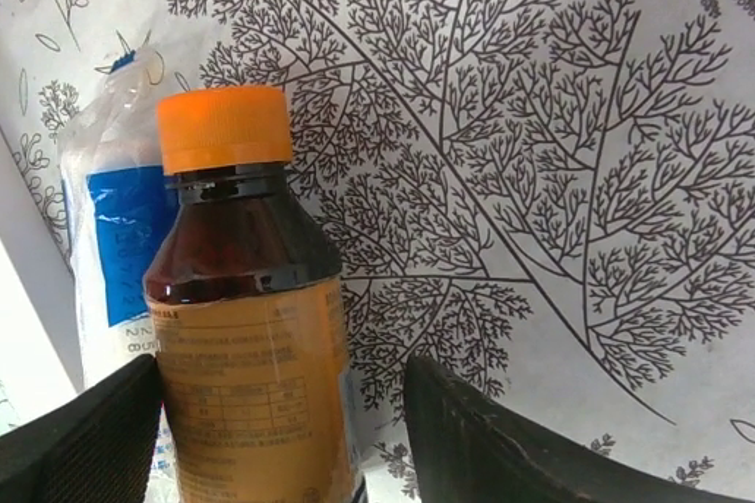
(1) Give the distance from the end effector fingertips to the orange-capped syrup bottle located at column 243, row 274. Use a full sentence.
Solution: The distance from the fingertips to the orange-capped syrup bottle located at column 243, row 274 is 33 millimetres.
